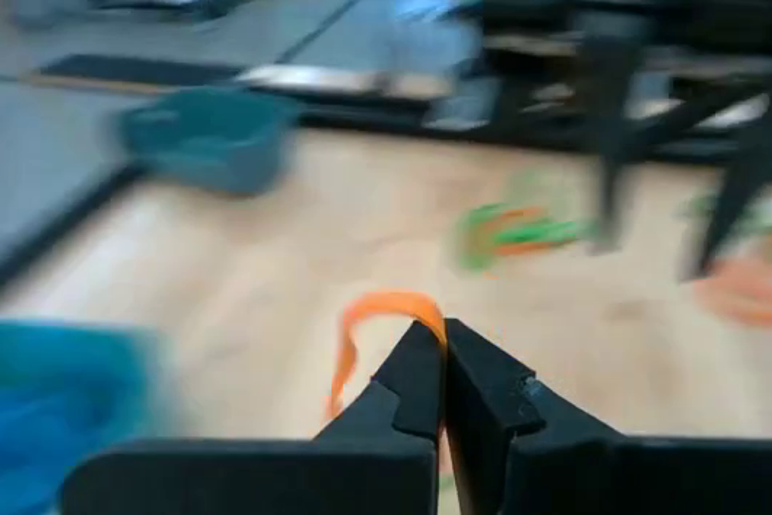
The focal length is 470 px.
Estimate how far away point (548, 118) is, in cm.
51.1
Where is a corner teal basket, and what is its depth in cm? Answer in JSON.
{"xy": [207, 137], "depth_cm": 52.7}
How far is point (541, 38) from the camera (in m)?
0.19
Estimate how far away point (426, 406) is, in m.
0.07
